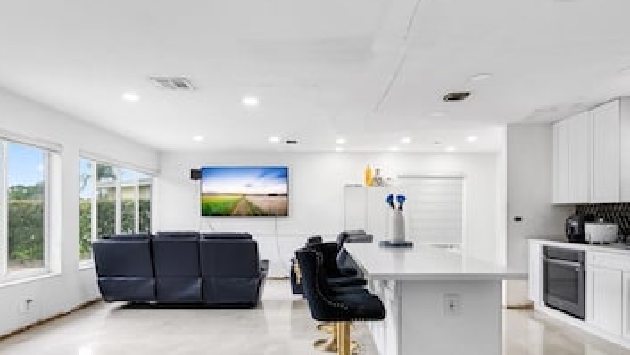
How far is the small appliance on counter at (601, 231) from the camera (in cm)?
506.6
